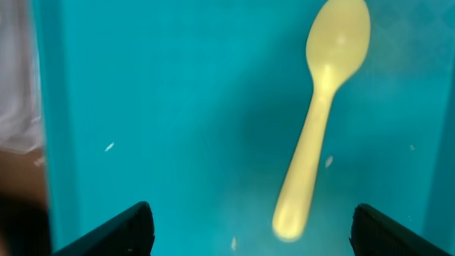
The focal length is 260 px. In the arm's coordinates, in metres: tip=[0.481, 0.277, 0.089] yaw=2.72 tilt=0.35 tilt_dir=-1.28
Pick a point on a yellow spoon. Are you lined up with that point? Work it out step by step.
Yellow spoon: pixel (337, 47)
Spot straight below the gripper: (281, 152)
Error right in the image ≈ 0.031 m
Error up in the image ≈ 0.068 m
Image right, in the arm's axes = (cos(yaw), sin(yaw)) = (cos(2.72), sin(2.72)) = (-0.912, 0.409)
Image up, in the arm's axes = (-sin(yaw), cos(yaw)) = (-0.409, -0.912)
Move = error right · image right + error up · image up = 0.031 · (-0.912, 0.409) + 0.068 · (-0.409, -0.912) = (-0.056, -0.049) m
New position = tip + move = (0.481, 0.277) + (-0.056, -0.049) = (0.425, 0.228) m
Length of the move = √((-0.056)² + (-0.049)²) = 0.074 m
Lined up (within 0.02 m)? 0.074 ≥ 0.02, so no
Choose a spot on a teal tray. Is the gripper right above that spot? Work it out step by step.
Teal tray: pixel (176, 78)
Spot straight below the gripper: (281, 152)
Error right in the image ≈ -0.078 m
Error up in the image ≈ 0.049 m
Image right, in the arm's axes = (cos(yaw), sin(yaw)) = (cos(2.72), sin(2.72)) = (-0.912, 0.409)
Image up, in the arm's axes = (-sin(yaw), cos(yaw)) = (-0.409, -0.912)
Move = error right · image right + error up · image up = -0.078 · (-0.912, 0.409) + 0.049 · (-0.409, -0.912) = (0.051, -0.077) m
New position = tip + move = (0.481, 0.277) + (0.051, -0.077) = (0.532, 0.200) m
Length of the move = √(0.051² + (-0.077)²) = 0.092 m
Lined up (within 0.02 m)? 0.092 ≥ 0.02, so no
